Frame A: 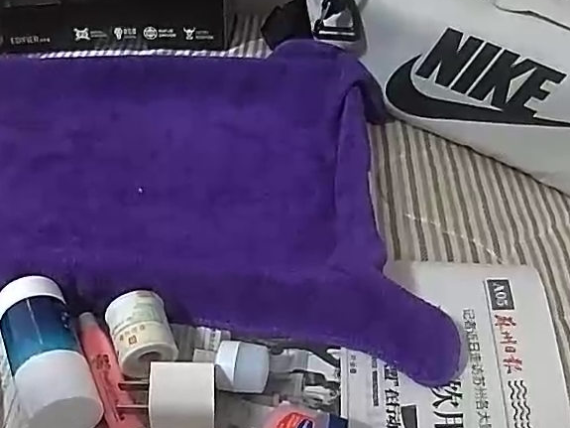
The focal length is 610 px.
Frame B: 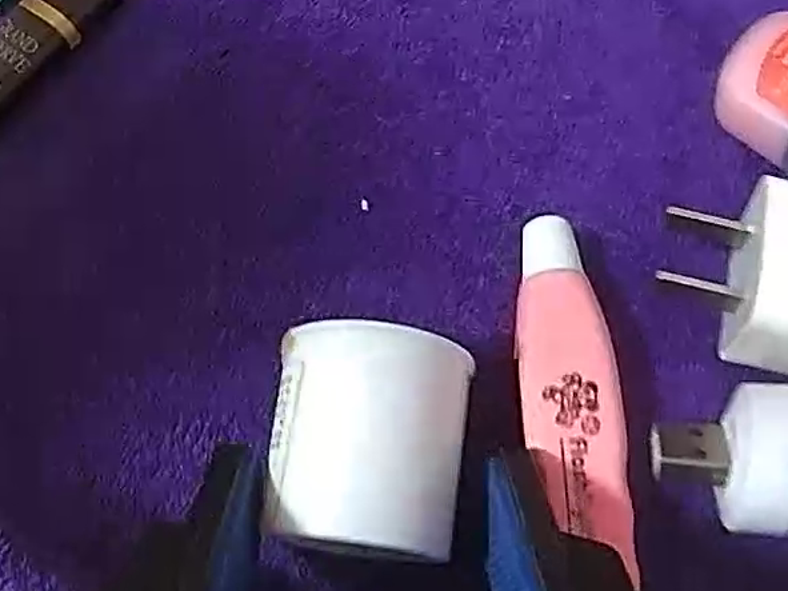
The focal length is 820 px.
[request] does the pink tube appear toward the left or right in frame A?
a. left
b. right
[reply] a.
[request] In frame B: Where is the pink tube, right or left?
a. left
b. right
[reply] b.
